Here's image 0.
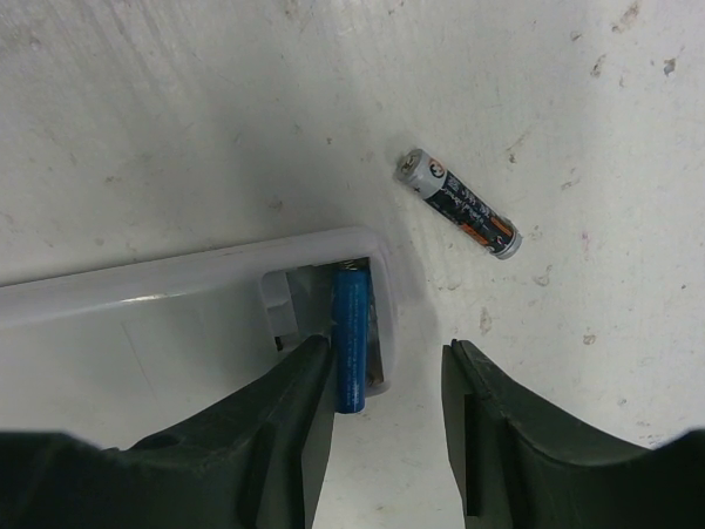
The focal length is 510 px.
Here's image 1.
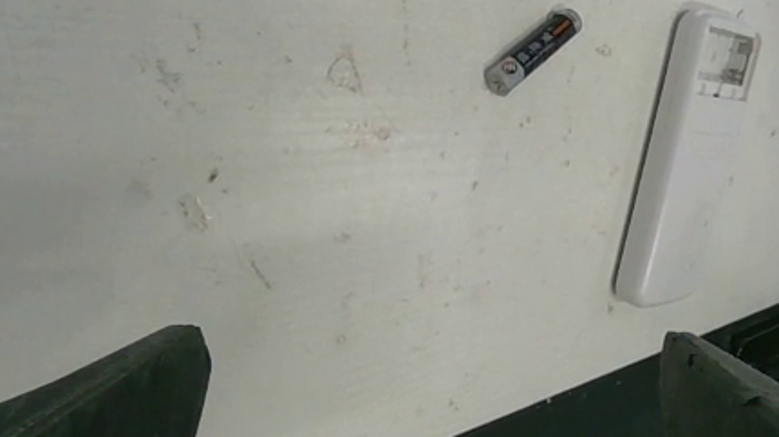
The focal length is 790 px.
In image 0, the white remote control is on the left.
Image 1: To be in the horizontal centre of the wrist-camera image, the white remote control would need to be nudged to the left.
